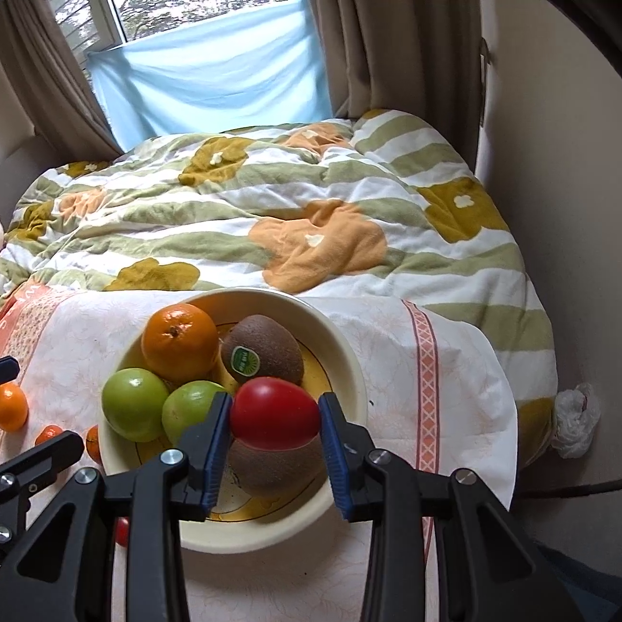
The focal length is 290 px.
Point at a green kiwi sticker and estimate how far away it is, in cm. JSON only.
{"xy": [244, 361], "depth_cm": 19.1}
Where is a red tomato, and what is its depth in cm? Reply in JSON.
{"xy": [273, 415], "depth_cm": 10.0}
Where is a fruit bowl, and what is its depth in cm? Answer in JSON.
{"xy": [242, 523], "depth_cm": 16.2}
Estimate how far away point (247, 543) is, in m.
0.136
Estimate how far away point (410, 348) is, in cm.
21.4
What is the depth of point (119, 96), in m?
1.004
